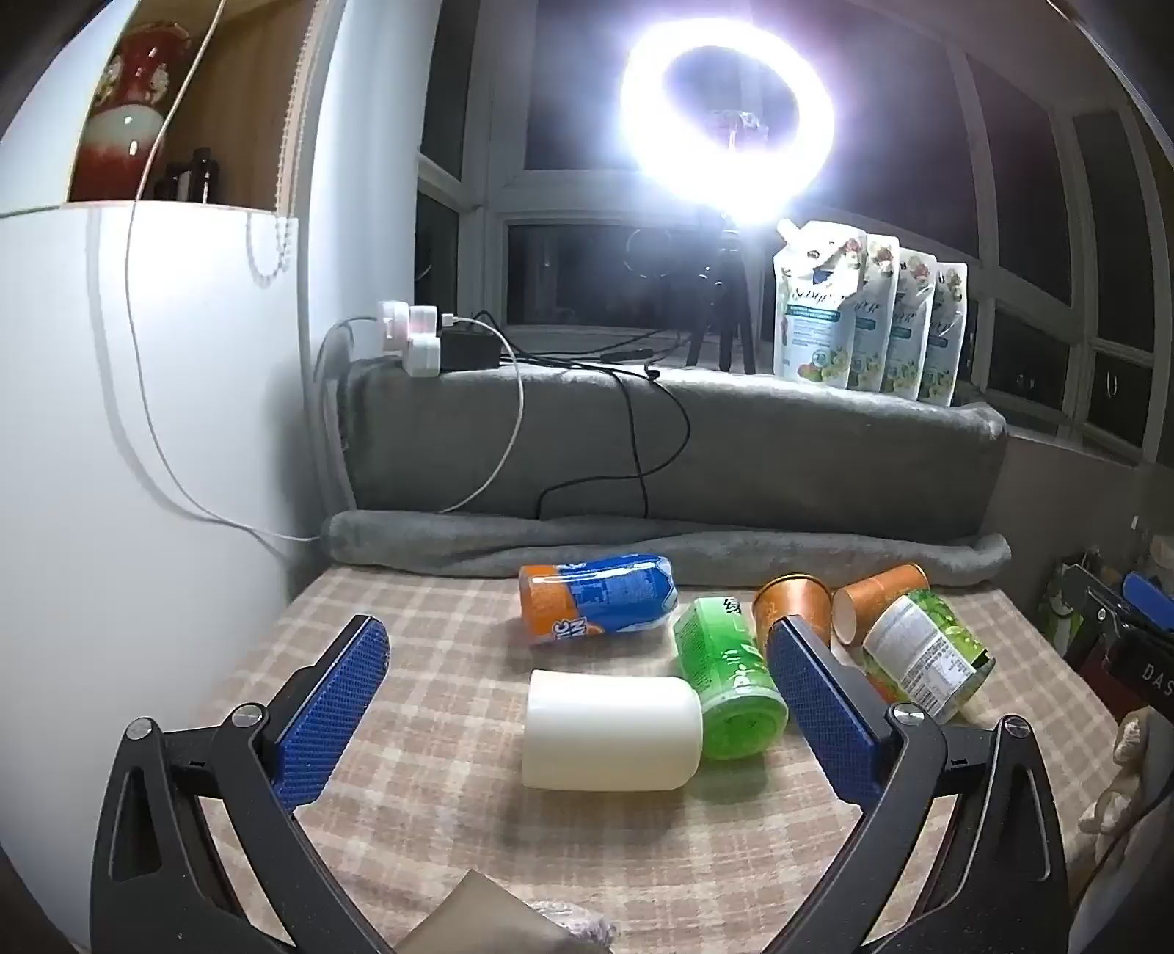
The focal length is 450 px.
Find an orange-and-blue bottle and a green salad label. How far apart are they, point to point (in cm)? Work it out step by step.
Orange-and-blue bottle: at (599, 599), depth ≈ 34.2 cm
Green salad label: at (929, 657), depth ≈ 23.2 cm
Offset in the image plane ≈ 23.5 cm
Depth offset = 34.2 - 23.2 = 11.0 cm
Straight-line distance = √(offset in the image plane² + depth offset²) = √(23.5² + 11.0²) = 25.9 cm
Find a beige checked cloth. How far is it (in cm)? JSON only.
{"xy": [412, 823], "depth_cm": 19.6}
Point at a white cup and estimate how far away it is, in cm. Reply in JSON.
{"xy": [613, 732], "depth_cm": 21.1}
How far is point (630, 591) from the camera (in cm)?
34.8
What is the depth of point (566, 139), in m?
0.929
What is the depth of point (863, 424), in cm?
40.9
